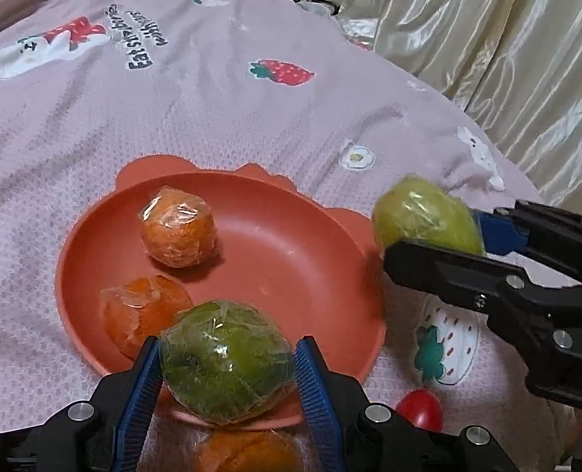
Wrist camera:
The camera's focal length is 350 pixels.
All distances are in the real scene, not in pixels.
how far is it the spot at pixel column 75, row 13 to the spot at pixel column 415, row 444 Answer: 56.3 centimeters
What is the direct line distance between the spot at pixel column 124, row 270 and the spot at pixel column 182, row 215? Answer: 3.9 centimeters
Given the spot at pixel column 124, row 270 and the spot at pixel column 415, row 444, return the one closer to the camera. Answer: the spot at pixel column 415, row 444
